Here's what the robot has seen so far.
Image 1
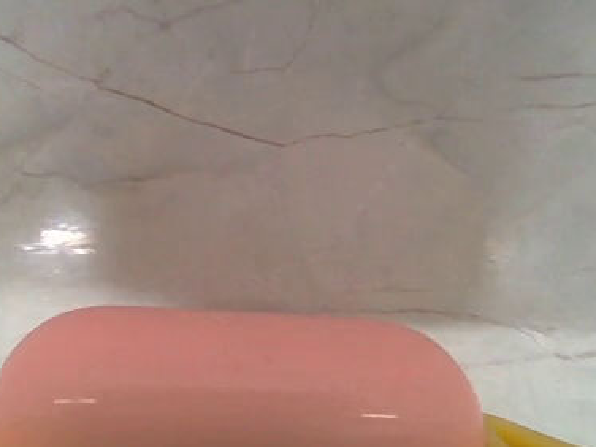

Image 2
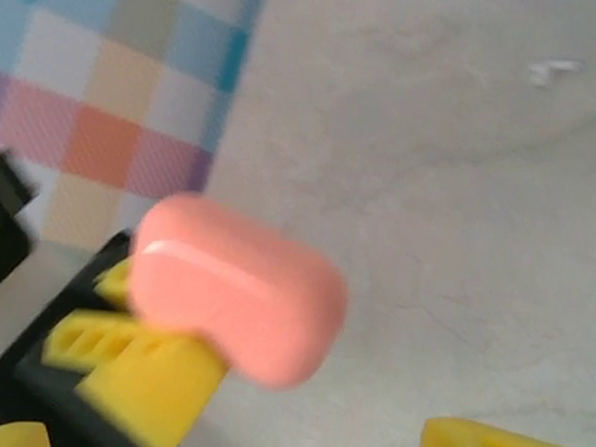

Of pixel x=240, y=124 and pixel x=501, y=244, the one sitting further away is pixel x=240, y=124.
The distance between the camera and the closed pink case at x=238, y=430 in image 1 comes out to 2.8 in.
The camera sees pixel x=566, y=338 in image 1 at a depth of 4.5 in.
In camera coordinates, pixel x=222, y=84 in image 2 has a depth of 33.9 in.
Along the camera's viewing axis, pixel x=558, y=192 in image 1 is 4.0 in out.
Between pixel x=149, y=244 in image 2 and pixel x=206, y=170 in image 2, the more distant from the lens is pixel x=206, y=170 in image 2.
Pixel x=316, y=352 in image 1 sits 3.0 in from the camera.
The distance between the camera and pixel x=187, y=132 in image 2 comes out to 32.9 in.
